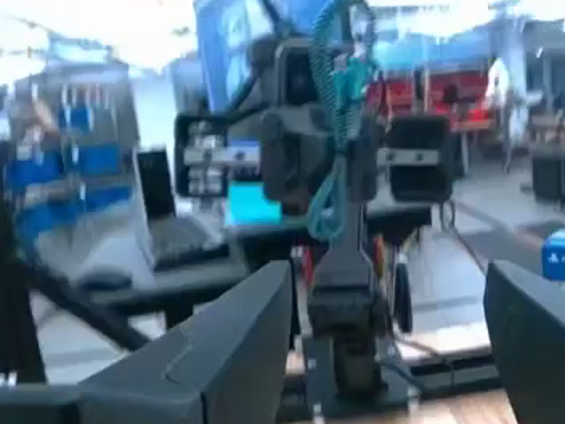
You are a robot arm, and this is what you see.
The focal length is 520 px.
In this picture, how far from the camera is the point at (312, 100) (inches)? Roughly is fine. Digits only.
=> 17
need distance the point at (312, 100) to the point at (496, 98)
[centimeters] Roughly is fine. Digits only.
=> 409
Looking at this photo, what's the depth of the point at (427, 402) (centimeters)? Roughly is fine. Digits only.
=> 62
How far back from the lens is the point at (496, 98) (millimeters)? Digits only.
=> 4040
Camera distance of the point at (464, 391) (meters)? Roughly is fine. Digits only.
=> 0.62
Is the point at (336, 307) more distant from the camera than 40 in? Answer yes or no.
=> No.
